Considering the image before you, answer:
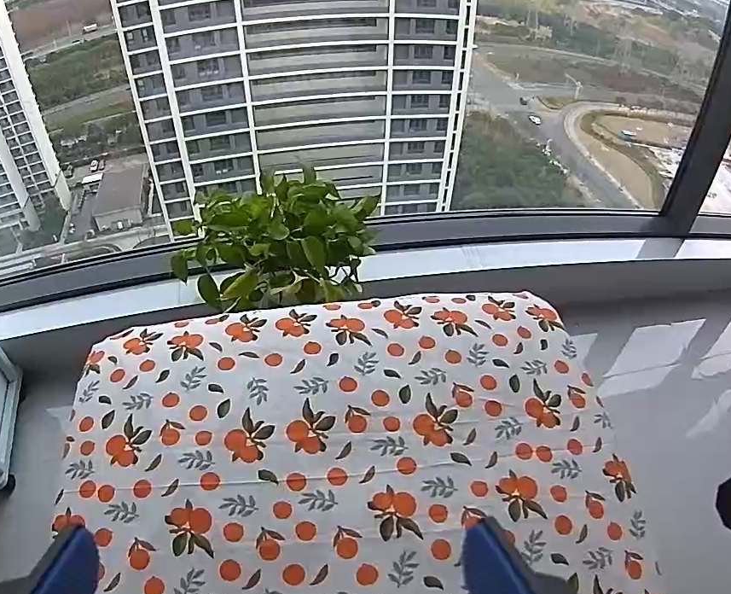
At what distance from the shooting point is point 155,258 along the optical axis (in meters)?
1.351

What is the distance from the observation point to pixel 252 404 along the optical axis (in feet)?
1.846

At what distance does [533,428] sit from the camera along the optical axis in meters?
0.568

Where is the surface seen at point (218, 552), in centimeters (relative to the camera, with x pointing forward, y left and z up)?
(44.1, 13.6, -24.1)

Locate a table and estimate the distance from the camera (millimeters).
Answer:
[328,468], 518 millimeters

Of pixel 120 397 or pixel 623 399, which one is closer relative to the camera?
pixel 120 397

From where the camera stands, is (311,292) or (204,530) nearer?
(204,530)

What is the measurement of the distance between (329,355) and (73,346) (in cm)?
96.7

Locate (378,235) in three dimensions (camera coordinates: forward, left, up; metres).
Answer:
(1.477, -0.038, 0.172)

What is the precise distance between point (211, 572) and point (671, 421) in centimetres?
142.8

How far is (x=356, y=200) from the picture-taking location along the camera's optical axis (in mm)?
1284

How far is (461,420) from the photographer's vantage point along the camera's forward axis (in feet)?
1.868

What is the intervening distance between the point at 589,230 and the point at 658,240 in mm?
316

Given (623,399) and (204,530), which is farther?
(623,399)

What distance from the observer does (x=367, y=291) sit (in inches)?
54.96

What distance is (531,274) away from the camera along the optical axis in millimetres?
1507

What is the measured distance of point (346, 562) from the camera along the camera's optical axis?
1.464 ft

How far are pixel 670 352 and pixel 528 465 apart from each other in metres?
1.336
